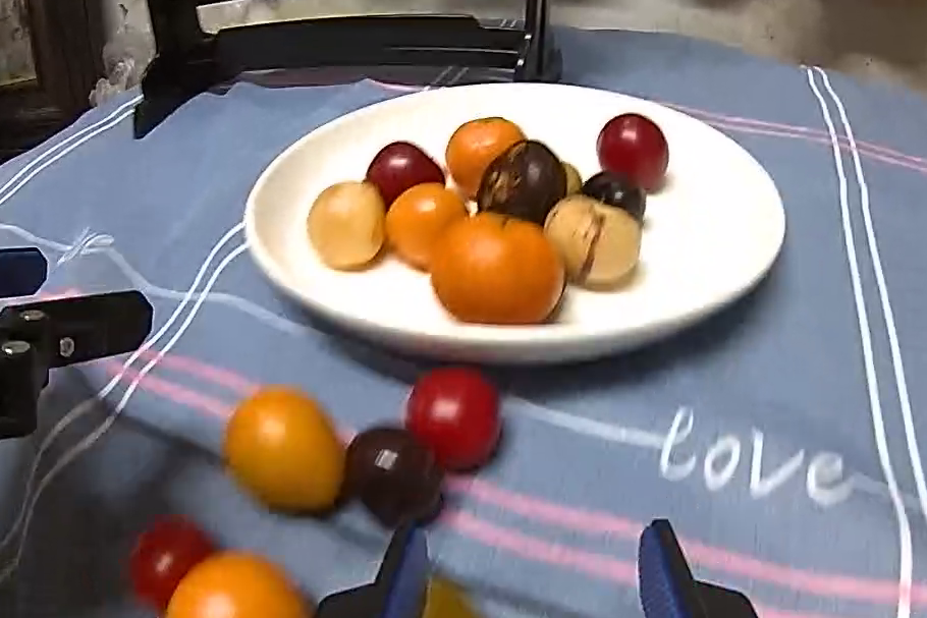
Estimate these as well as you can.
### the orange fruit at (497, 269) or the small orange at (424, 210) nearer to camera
The orange fruit

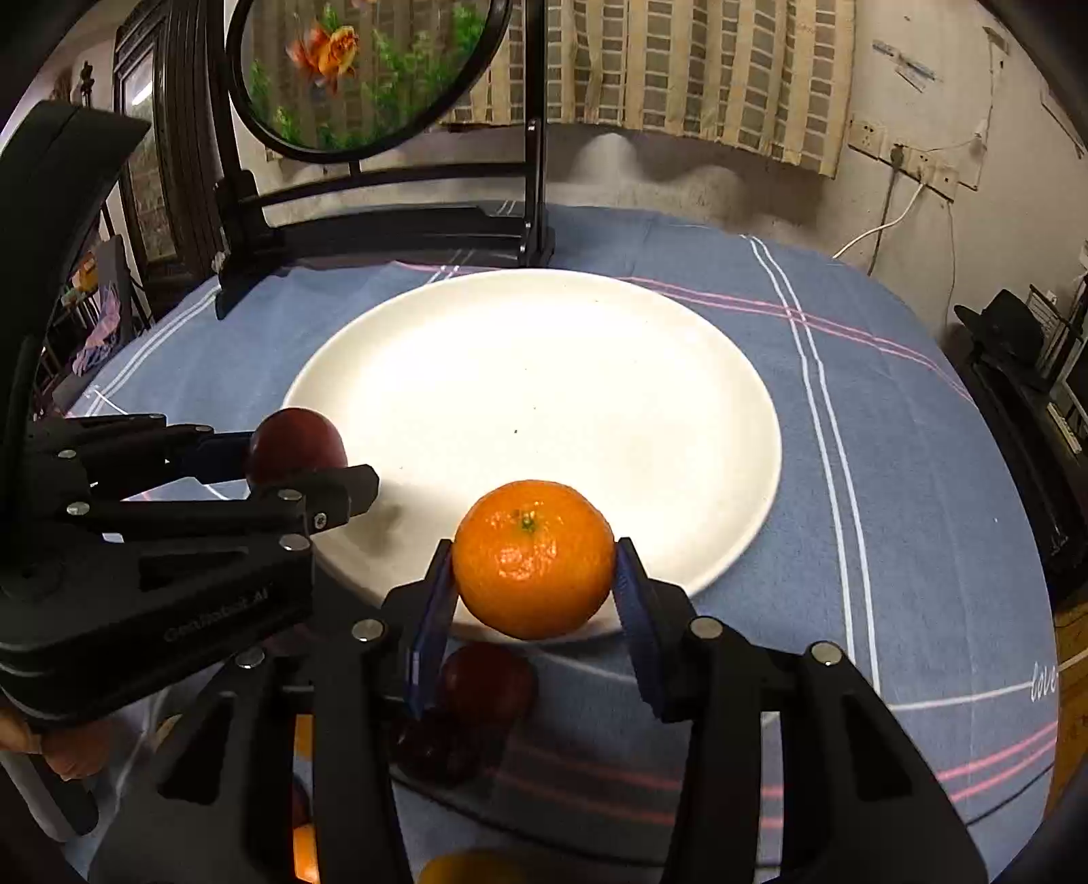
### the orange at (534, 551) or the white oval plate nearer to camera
The orange

